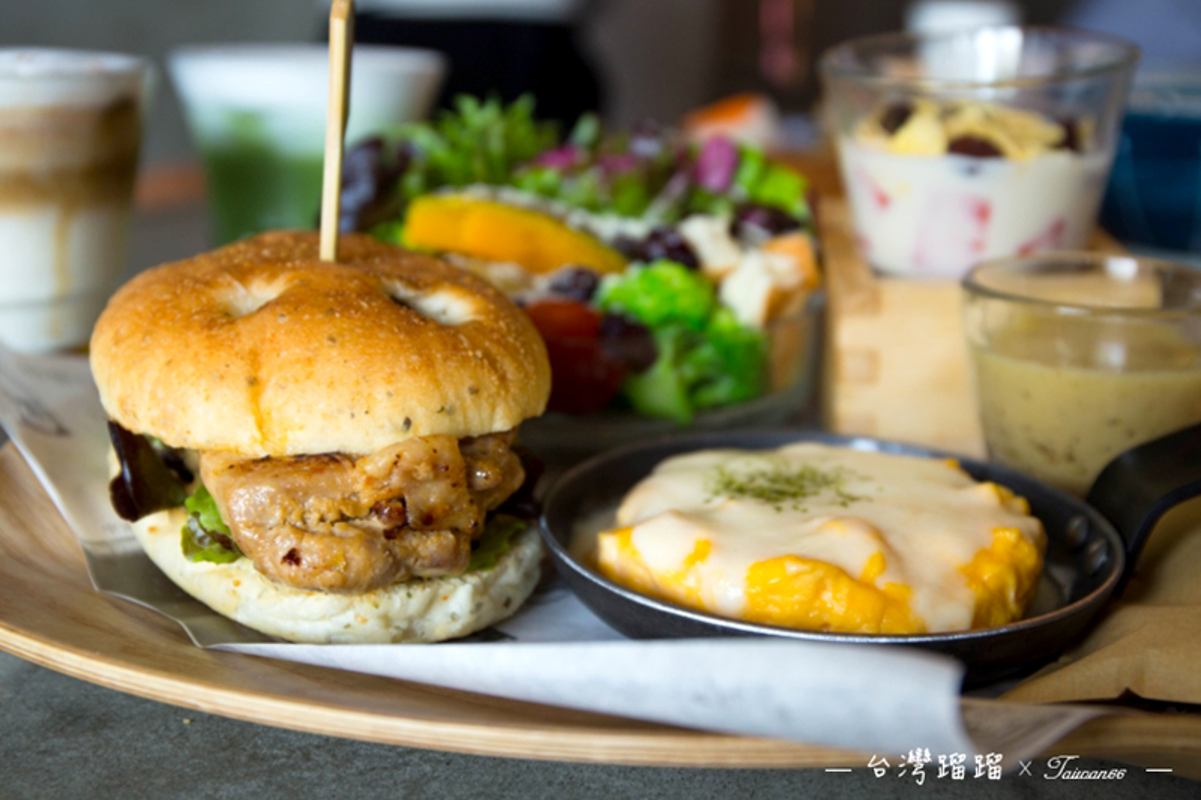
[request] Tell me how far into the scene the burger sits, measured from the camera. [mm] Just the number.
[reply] 319
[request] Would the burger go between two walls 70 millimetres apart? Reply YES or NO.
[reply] NO.
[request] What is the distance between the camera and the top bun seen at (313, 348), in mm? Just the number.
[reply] 325
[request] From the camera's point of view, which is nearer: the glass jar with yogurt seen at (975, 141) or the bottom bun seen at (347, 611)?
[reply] bottom bun
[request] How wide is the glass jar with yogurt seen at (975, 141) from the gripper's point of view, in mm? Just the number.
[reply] 88
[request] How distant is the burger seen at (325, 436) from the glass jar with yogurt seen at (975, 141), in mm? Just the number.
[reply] 229
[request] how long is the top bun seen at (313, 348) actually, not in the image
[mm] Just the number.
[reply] 98
